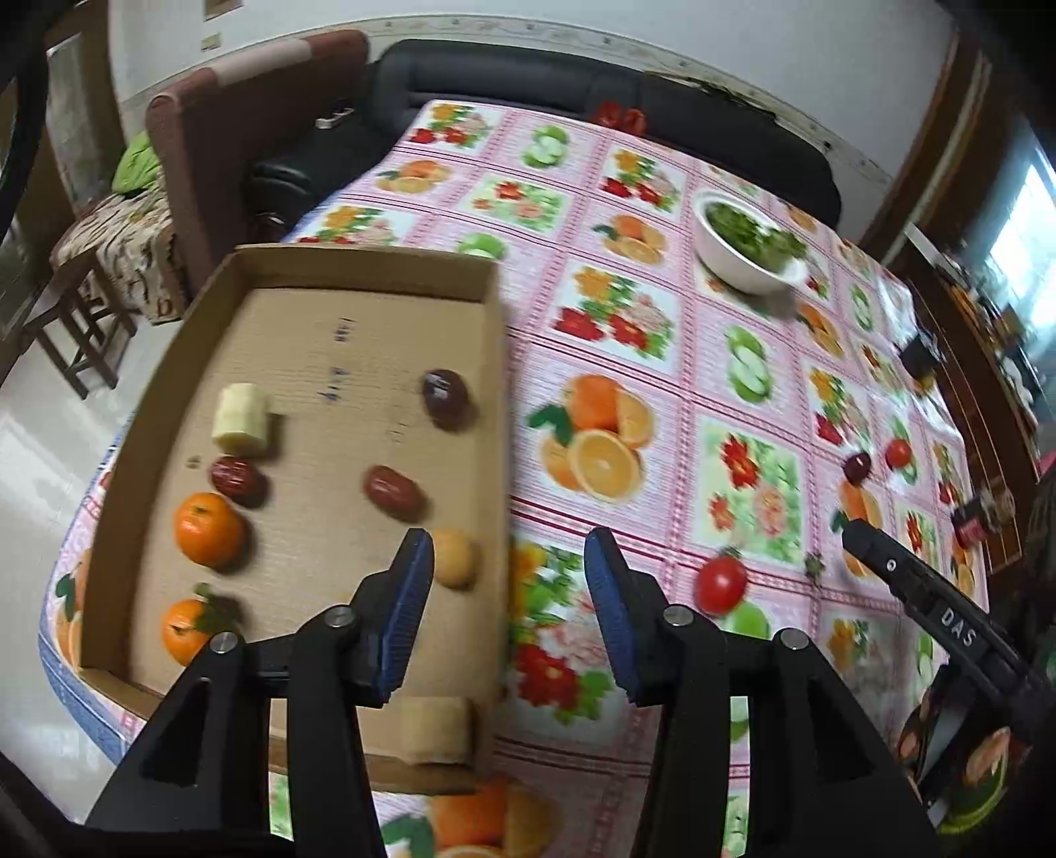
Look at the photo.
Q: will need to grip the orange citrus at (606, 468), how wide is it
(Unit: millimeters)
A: roughly 48mm
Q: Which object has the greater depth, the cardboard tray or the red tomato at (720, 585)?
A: the cardboard tray
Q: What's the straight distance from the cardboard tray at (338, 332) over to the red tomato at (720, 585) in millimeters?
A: roughly 276mm
